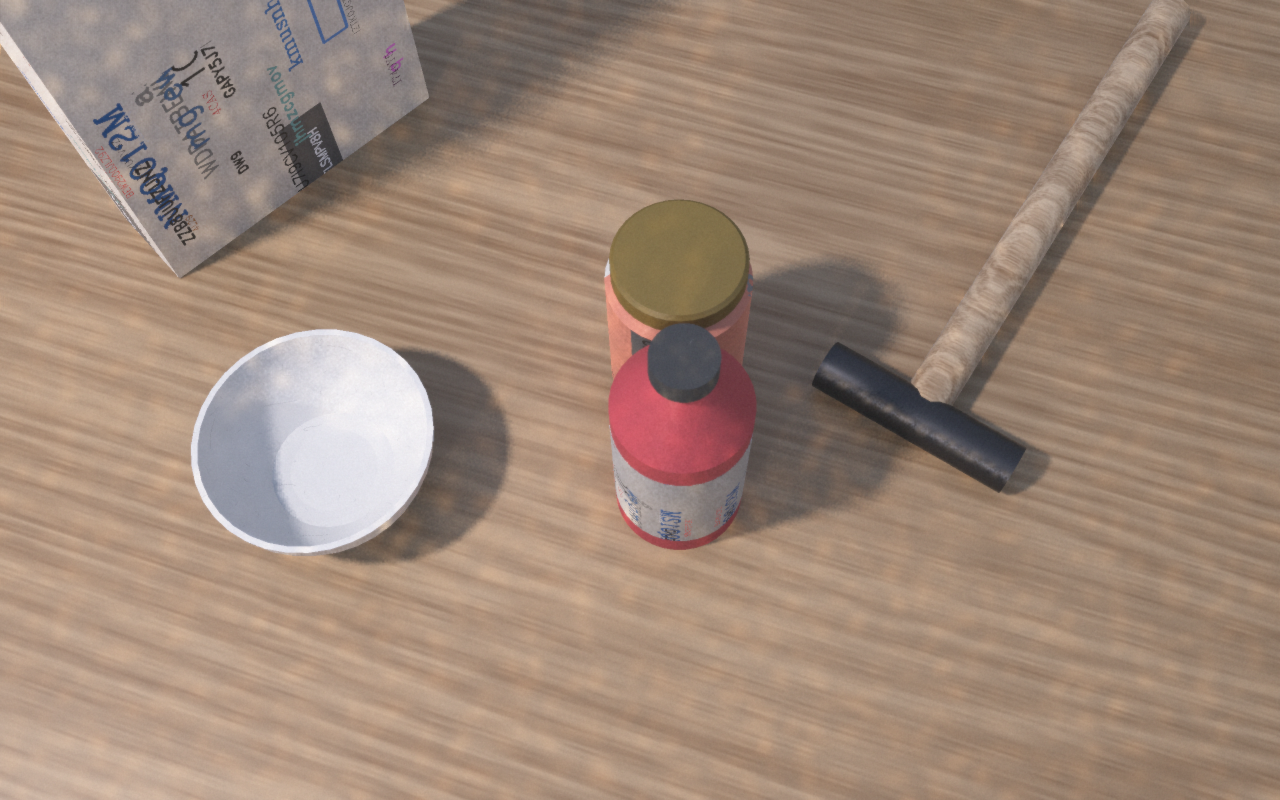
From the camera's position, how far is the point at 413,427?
25.38 inches

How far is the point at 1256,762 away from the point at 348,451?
470mm

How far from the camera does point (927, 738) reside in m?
0.597

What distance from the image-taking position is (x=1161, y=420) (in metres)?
0.662

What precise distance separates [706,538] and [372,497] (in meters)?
0.173

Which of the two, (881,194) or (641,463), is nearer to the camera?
(641,463)

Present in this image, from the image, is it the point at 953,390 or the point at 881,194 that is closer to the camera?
the point at 953,390

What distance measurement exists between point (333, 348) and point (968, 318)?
0.331m

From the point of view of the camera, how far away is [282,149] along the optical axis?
2.269 ft

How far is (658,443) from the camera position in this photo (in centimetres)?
53.1

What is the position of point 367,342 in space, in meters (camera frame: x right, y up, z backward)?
(-0.137, 0.029, -0.633)

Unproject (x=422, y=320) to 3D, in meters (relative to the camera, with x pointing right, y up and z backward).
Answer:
(-0.120, 0.044, -0.693)

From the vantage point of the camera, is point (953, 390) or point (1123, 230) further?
point (1123, 230)

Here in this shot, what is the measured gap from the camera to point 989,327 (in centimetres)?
66.1

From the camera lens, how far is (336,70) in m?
0.678

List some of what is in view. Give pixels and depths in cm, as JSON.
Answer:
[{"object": "bottle", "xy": [681, 437], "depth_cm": 52.7}, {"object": "bowl", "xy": [313, 443], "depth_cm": 65.9}]

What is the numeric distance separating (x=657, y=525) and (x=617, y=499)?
38 millimetres

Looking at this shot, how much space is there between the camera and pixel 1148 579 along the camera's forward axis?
627 mm
